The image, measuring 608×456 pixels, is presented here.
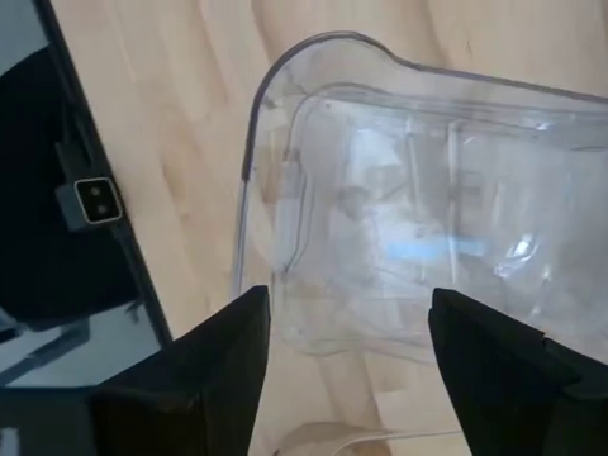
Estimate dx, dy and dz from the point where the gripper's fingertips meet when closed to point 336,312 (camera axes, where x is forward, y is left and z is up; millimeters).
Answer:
(280, -16, -61)

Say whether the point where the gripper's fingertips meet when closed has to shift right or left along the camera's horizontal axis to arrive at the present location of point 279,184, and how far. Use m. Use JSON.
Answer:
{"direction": "left", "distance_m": 0.037}

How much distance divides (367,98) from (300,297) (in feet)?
0.626

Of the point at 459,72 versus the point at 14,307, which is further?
the point at 14,307

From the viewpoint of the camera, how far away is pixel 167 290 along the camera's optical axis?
0.437 metres

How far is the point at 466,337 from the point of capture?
8.4cm

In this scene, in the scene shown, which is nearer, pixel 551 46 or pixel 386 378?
pixel 551 46

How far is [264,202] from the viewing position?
38.9 cm

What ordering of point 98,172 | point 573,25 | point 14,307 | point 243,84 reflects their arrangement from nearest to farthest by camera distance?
point 573,25 → point 243,84 → point 98,172 → point 14,307

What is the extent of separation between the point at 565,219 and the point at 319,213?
204mm

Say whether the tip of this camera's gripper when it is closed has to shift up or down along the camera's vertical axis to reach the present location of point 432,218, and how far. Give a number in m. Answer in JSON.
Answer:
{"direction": "up", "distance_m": 0.028}

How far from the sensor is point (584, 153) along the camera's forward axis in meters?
0.311

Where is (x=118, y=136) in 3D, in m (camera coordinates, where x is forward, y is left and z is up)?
(0.420, 0.187, 0.093)

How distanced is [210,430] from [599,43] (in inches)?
14.55

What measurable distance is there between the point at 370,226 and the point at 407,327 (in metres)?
0.101

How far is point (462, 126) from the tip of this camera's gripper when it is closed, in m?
0.269

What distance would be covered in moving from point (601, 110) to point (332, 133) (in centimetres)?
20.8

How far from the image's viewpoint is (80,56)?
0.416 m

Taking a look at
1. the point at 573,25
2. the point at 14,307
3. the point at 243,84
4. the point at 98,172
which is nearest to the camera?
the point at 573,25

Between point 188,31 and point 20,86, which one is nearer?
point 188,31

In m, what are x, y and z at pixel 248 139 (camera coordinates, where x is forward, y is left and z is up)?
(0.383, 0.051, 0.081)

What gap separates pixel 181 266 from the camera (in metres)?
0.426

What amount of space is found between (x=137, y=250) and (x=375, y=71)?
29.8 cm

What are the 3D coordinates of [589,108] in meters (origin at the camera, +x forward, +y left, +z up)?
(0.304, -0.219, 0.092)

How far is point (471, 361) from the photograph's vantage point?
0.272 ft

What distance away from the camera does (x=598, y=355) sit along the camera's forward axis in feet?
1.099

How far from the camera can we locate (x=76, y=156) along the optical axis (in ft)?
1.346
